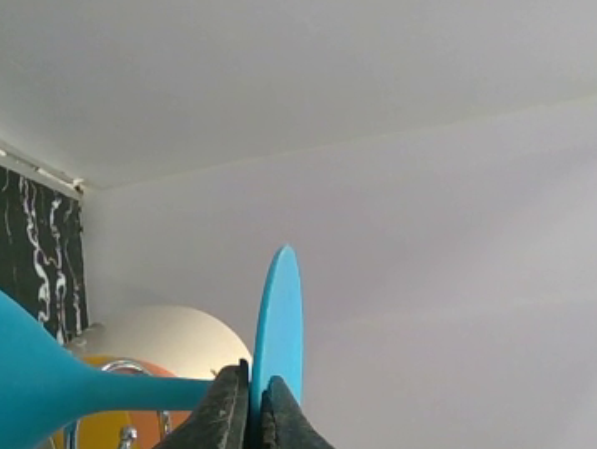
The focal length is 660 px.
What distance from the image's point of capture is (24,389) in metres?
0.150

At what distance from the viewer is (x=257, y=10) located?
1.969 feet

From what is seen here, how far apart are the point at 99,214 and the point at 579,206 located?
2.120ft

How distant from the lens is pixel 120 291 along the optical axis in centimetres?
91.6

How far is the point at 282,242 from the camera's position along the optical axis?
2.873 feet

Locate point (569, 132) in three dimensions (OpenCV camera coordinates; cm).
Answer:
(32.6, -10.9, 82.1)

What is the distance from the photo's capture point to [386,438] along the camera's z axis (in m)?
0.782

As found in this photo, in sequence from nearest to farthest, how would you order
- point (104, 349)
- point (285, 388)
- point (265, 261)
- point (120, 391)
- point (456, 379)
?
point (285, 388)
point (120, 391)
point (104, 349)
point (456, 379)
point (265, 261)

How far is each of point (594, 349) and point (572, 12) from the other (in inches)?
14.34

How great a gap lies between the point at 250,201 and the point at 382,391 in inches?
12.18

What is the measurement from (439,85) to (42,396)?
678mm

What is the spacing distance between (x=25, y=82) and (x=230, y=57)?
0.674 feet

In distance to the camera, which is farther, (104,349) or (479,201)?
(479,201)

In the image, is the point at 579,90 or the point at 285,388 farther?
the point at 579,90

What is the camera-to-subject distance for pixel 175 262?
90.8cm

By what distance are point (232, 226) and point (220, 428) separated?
2.640 ft

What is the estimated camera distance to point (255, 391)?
0.123m

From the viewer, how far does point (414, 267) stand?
0.824 m

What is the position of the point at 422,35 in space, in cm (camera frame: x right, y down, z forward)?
(12.0, -18.1, 66.3)

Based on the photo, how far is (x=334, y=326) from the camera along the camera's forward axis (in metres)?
0.830

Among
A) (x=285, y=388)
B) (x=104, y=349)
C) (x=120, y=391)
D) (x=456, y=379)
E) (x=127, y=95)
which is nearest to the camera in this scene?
(x=285, y=388)

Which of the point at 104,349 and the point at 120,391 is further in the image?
the point at 104,349

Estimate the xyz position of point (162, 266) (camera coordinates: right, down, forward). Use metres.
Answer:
(-0.191, 0.059, 0.911)
